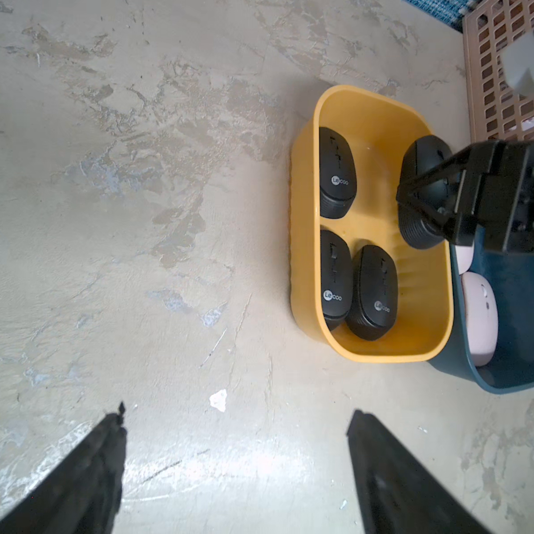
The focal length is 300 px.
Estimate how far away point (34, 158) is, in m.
0.243
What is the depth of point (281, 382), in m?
0.291
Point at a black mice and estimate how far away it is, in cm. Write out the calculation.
Location: (336, 154)
Opposite edges: (337, 132), (338, 218)
Apparent size = sqrt((338 - 337)^2 + (218 - 132)^2) = 86 px
Physical size ≈ 9.2 cm
Depth = focal length * physical size / apparent size = 300 * 9.2 / 86 = 32.1 cm
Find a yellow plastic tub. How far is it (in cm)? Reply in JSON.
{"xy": [378, 125], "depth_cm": 34.0}
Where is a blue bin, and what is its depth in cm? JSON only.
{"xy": [520, 368], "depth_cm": 34.9}
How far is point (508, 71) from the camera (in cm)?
19.7
